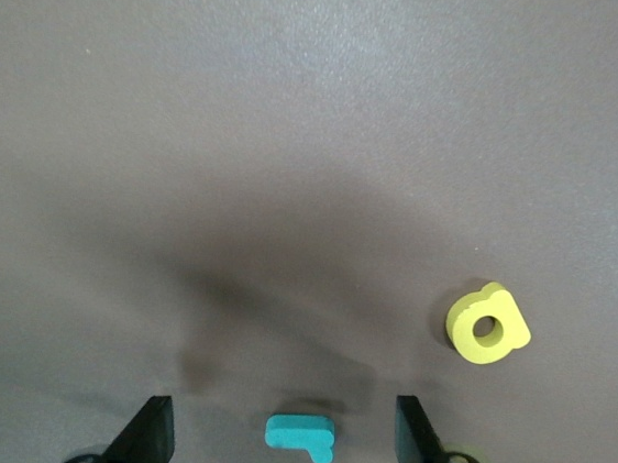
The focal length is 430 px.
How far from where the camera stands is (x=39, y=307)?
0.145 metres

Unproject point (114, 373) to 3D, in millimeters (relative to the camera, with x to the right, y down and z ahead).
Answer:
(-70, 51, 151)

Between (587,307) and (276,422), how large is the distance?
0.119 metres

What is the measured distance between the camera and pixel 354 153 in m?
0.136

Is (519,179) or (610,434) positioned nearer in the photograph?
(519,179)

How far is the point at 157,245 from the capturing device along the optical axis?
141 millimetres

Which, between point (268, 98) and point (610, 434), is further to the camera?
point (610, 434)

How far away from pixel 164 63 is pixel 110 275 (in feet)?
0.231

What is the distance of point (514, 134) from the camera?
0.135m

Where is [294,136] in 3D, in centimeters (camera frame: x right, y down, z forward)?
(-0.5, -2.9, 13.4)

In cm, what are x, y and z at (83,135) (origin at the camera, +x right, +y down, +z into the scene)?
(-7.0, -3.0, 13.3)

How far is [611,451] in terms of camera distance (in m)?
0.162

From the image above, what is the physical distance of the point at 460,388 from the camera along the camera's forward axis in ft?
0.508

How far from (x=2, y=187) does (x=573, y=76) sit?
7.17 inches

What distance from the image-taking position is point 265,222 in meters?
0.140

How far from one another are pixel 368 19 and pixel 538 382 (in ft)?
0.457

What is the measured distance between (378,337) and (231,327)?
5.2 centimetres

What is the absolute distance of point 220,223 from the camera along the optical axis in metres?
0.140

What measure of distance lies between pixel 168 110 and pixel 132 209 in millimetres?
34

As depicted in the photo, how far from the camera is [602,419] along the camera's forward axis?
0.522 ft
